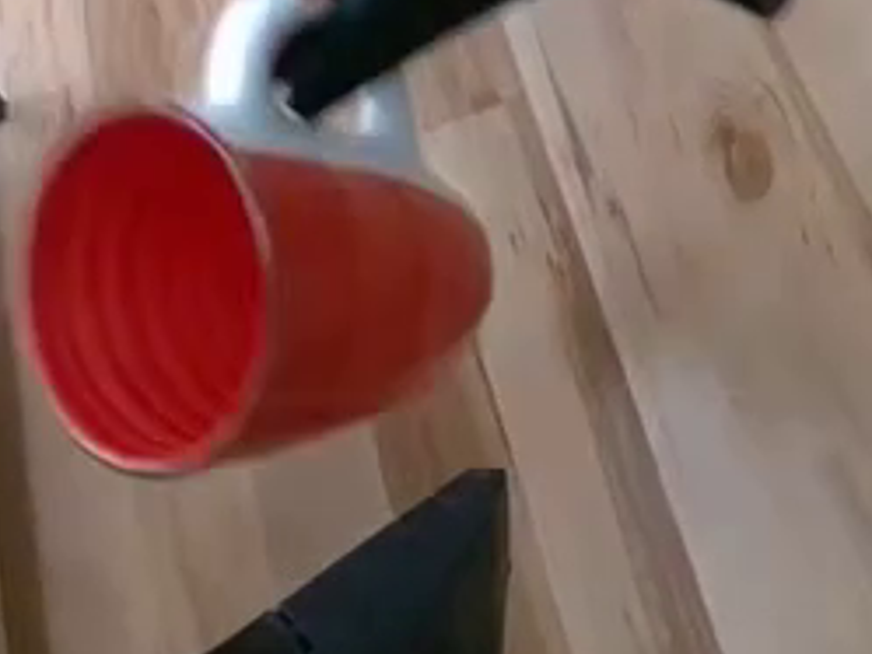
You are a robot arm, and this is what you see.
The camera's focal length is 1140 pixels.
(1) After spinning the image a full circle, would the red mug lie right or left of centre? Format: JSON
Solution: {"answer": "left"}
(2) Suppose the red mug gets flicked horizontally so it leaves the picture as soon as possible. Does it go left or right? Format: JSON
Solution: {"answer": "left"}
